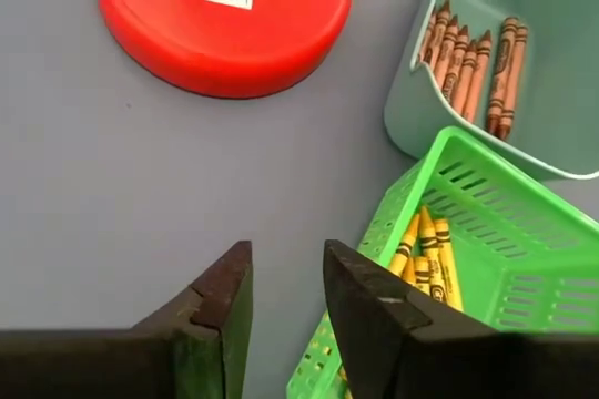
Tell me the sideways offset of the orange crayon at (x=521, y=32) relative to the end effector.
168 millimetres to the right
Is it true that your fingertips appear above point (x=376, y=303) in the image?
Yes
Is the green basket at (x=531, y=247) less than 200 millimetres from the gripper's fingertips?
Yes
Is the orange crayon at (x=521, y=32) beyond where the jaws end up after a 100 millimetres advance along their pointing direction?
Yes
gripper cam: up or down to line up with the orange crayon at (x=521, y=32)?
Up
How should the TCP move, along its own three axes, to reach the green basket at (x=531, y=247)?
136 millimetres to the right, 35 millimetres down and 74 millimetres forward
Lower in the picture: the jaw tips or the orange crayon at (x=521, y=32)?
The jaw tips
